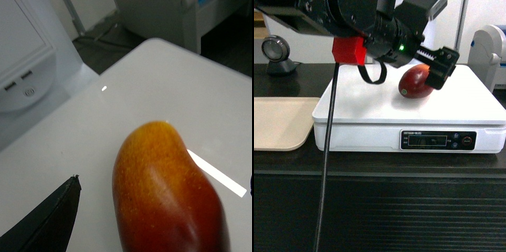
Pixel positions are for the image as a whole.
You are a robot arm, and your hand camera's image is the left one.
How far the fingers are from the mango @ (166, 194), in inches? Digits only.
0.6
